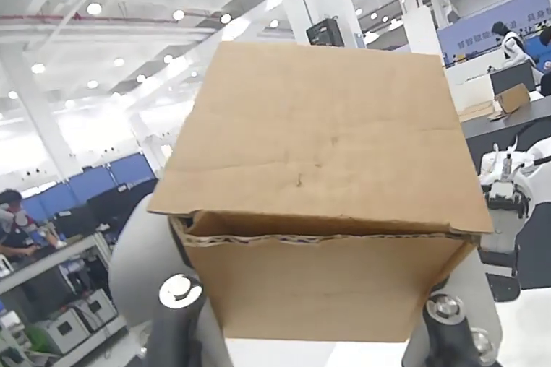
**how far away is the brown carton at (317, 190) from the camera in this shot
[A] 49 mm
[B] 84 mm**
B

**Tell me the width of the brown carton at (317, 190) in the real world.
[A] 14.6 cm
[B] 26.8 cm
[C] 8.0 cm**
C

